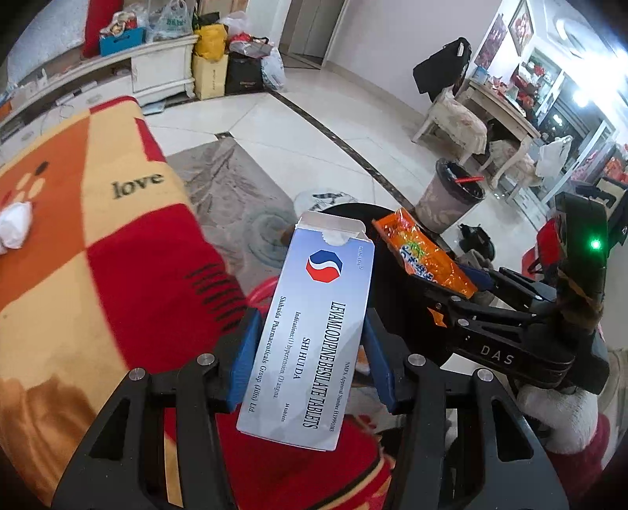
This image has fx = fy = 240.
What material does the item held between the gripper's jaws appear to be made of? It appears to be made of thin printed cardboard.
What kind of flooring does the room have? The room has pale, glossy floor tiles with a dark strip running across them.
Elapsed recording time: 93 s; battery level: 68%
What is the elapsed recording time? 93 seconds
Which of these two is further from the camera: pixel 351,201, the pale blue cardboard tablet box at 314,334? Pixel 351,201.
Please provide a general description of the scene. A black gripper holds a medicine box above a dark bin in a cluttered indoor room. A colourful blanket in red, orange and cream lies on the left, while a white cabinet with bags beside it and a wooden table stand in the background. The floor is covered with pale, glossy tiles.
